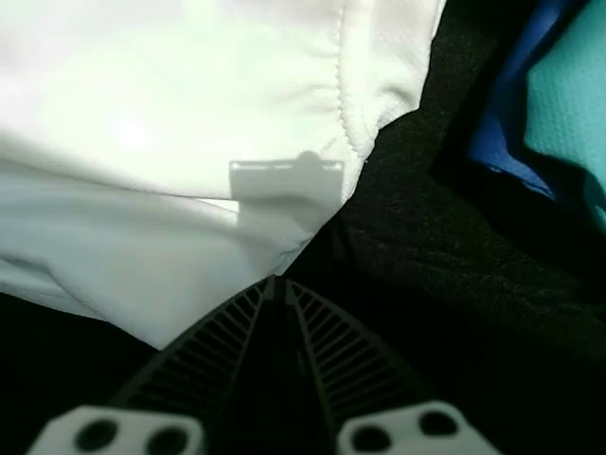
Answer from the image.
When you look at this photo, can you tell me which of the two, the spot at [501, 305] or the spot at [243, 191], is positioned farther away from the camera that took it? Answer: the spot at [501, 305]
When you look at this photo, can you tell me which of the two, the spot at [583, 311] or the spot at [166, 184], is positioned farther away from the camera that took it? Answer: the spot at [583, 311]
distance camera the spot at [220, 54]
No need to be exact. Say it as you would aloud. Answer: thirteen centimetres
